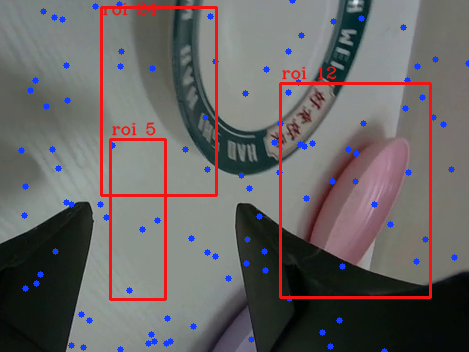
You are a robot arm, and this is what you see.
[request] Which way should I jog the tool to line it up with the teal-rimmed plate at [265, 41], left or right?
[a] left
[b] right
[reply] b
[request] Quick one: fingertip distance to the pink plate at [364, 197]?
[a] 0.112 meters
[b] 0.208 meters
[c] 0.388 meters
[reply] c
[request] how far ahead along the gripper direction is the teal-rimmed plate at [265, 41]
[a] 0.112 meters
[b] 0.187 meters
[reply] a
